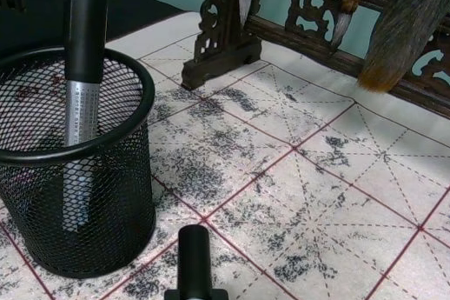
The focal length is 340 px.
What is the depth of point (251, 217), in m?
0.226
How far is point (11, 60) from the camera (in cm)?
17.2
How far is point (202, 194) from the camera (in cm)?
23.9
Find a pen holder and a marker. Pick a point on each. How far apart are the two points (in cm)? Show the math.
Pen holder: at (91, 210), depth ≈ 15.8 cm
Marker: at (194, 258), depth ≈ 16.8 cm
Offset across the image ≈ 5.4 cm
Depth offset = 16.8 - 15.8 = 1.0 cm
Straight-line distance = √(offset across the image² + depth offset²) = √(5.4² + 1.0²) = 5.5 cm
